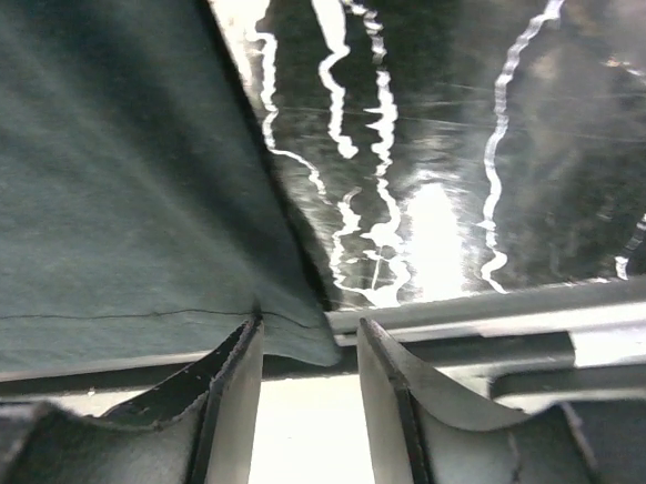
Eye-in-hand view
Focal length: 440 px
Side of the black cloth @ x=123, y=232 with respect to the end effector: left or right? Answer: Easy: left.
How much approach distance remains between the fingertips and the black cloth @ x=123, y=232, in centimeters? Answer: Something like 1.8 centimeters.
